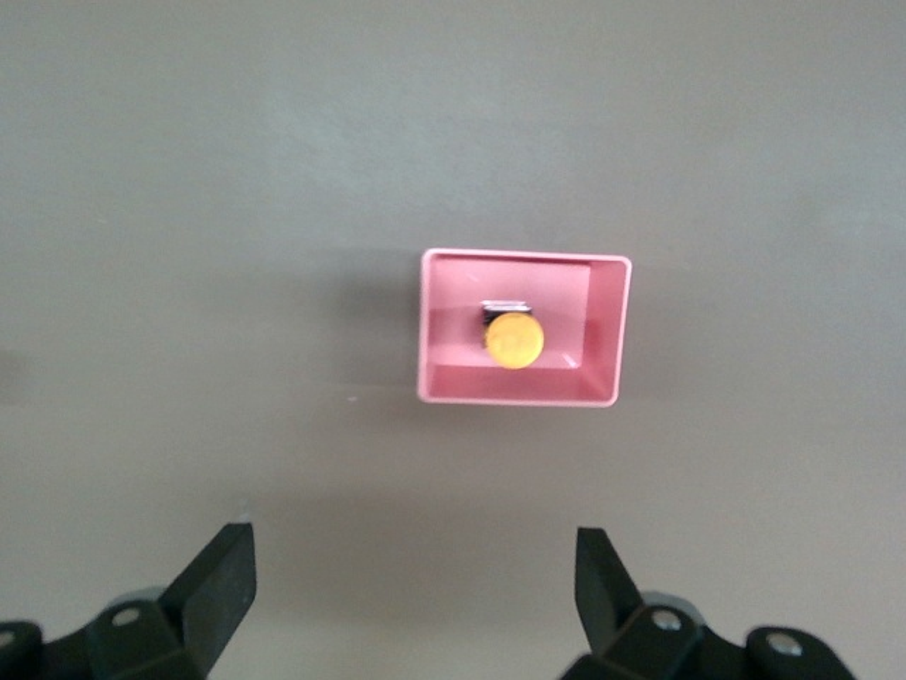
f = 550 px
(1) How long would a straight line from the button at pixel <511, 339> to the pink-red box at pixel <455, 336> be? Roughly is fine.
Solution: Roughly 3in.
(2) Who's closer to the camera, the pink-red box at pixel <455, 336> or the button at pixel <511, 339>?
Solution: The button.
